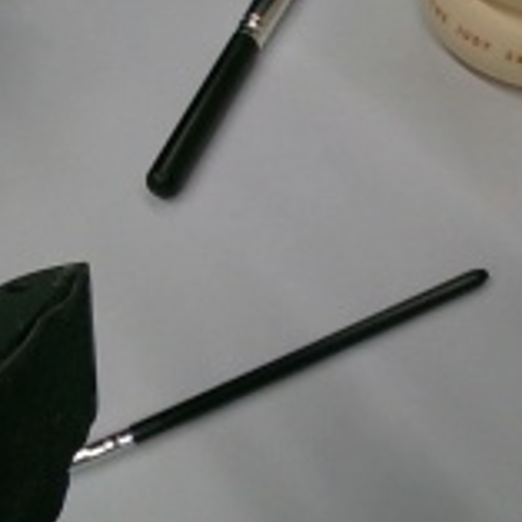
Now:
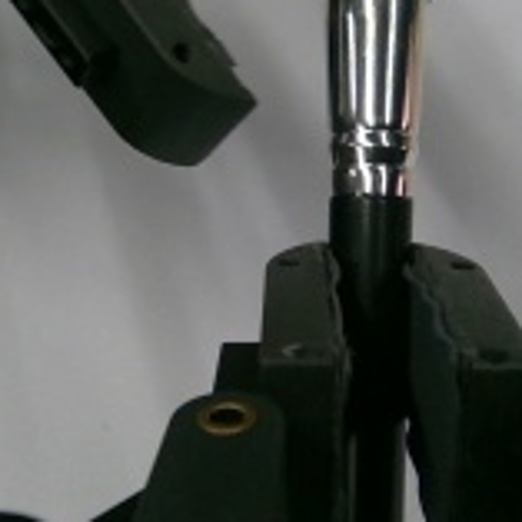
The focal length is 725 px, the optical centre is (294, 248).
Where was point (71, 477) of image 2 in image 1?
out of view
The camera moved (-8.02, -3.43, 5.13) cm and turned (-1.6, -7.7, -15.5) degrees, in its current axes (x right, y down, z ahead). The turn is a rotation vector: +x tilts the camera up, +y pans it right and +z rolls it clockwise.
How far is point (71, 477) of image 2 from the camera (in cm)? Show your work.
Same point in image 1: out of view, so can't triangulate
Estimated depth: about 18.1 cm
